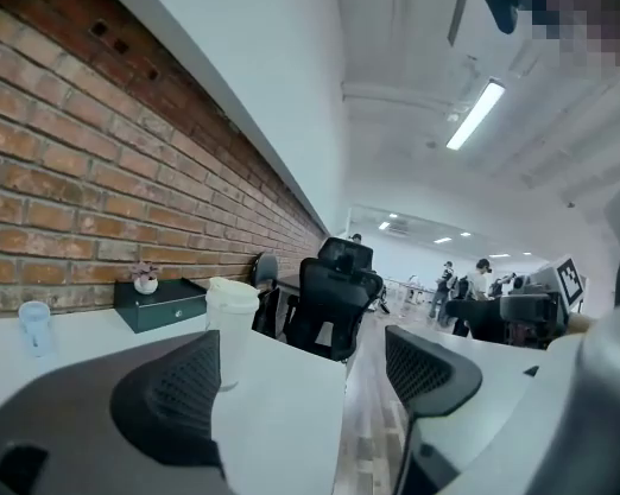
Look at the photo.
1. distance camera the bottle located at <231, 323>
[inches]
The depth at the bottle located at <231, 323> is 9.7 in.
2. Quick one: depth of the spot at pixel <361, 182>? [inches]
The spot at pixel <361, 182> appears at a camera distance of 124.0 in.
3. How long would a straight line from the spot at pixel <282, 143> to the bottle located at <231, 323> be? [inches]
As the crow flies, the spot at pixel <282, 143> to the bottle located at <231, 323> is 30.1 in.
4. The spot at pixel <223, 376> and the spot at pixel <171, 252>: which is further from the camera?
Comparing how far the spot at pixel <223, 376> and the spot at pixel <171, 252> are from the camera, the farther is the spot at pixel <171, 252>.
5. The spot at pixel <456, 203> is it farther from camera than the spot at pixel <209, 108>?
yes
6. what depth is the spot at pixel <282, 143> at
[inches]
The distance from the camera to the spot at pixel <282, 143> comes out to 28.9 in.
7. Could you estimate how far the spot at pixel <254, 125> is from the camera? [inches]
The range from the camera to the spot at pixel <254, 125> is 21.2 in.
